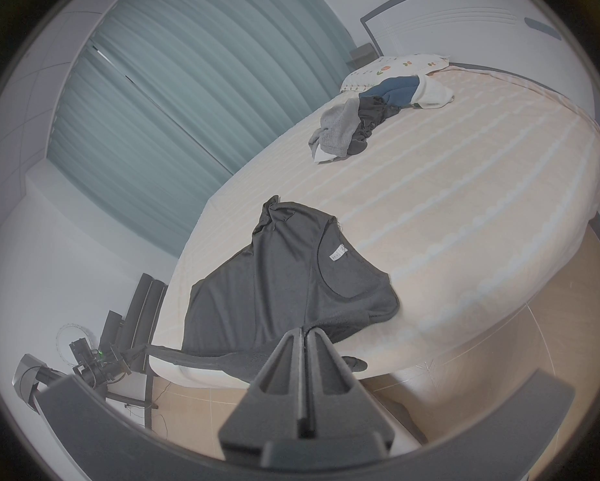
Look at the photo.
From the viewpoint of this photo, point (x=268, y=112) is 127.5 centimetres away.
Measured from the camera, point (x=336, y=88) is 120.9 centimetres away.
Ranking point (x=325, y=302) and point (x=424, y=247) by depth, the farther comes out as point (x=325, y=302).
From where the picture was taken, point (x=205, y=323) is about 41.3 centimetres away.
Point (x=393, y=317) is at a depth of 18.6 centimetres.
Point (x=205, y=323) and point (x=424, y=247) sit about 54.6 centimetres from each other.
